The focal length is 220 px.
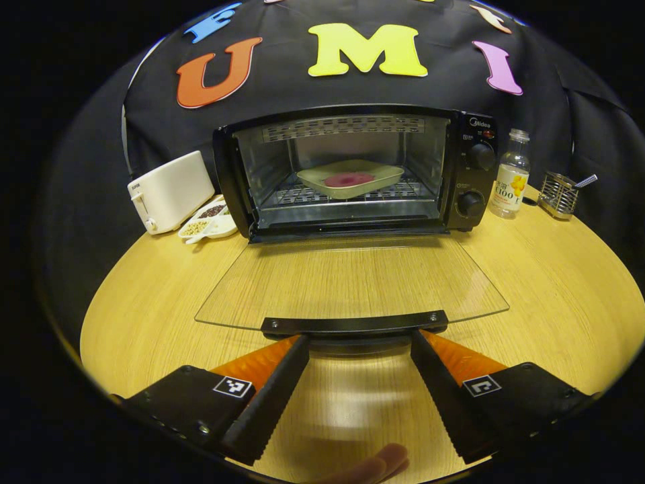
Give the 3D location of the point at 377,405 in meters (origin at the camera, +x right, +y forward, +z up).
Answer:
(0.032, 0.108, -0.134)

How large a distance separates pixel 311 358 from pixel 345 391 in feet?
0.143

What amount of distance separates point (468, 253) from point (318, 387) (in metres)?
0.240

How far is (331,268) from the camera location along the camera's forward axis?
0.815ft

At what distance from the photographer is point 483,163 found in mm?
173

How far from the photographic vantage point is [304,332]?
0.471 ft

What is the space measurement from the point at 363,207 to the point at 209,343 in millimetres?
269

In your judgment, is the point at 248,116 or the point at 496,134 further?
the point at 248,116

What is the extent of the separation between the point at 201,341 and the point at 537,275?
40.6 cm

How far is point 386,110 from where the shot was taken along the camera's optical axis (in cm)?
16.9

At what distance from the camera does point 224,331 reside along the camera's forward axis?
193mm

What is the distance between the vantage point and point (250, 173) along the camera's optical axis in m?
0.268

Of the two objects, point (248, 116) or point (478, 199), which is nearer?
point (478, 199)

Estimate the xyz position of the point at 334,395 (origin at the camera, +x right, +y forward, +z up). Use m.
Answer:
(0.002, 0.122, -0.130)

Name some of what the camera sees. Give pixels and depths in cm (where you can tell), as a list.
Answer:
- oven door [351, 278]: 23.0 cm
- table [558, 283]
- toaster [169, 190]
- bottle [512, 173]: 22.2 cm

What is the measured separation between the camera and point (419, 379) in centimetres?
11.9

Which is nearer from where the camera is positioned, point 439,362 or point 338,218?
point 439,362

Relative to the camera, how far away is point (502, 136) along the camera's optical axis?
1.360ft
